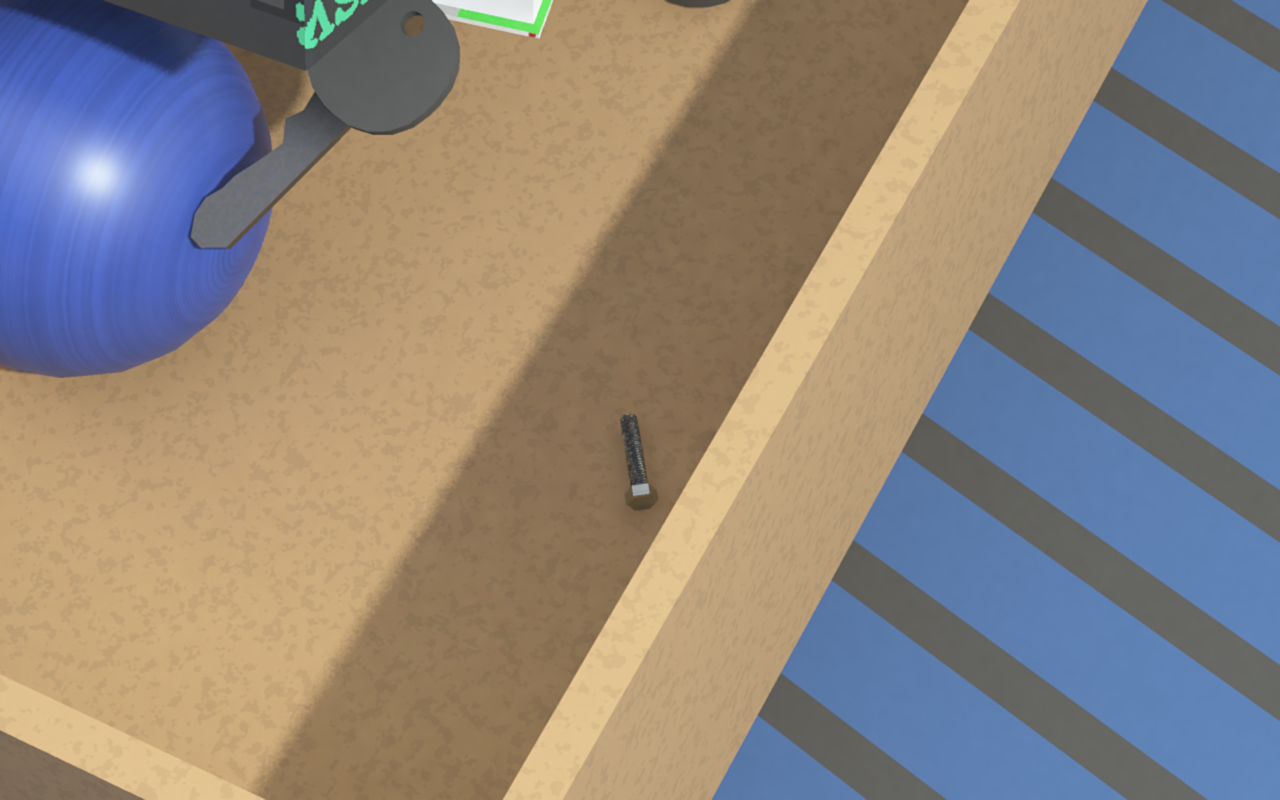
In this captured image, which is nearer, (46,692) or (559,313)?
(46,692)

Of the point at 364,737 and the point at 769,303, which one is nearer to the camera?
the point at 364,737

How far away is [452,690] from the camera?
48.9 centimetres

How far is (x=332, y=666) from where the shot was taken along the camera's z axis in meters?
0.49

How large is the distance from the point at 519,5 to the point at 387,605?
100 mm

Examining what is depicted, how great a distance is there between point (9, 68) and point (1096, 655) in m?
0.19

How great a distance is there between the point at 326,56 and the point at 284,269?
0.207 feet

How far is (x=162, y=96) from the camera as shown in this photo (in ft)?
1.58

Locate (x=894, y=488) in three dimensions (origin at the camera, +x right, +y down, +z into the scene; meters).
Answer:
(0.042, 0.015, 0.509)

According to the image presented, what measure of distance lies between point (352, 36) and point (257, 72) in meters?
0.08

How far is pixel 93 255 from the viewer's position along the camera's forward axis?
478 millimetres

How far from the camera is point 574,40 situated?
1.833ft

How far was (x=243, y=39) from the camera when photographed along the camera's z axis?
0.43 metres

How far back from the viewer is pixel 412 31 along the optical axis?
0.56 metres

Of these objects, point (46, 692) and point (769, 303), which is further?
point (769, 303)

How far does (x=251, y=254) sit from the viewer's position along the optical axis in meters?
0.50

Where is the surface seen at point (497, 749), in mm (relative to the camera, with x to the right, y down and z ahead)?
(-22, 55, 483)

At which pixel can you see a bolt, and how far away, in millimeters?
[636,466], 506 millimeters
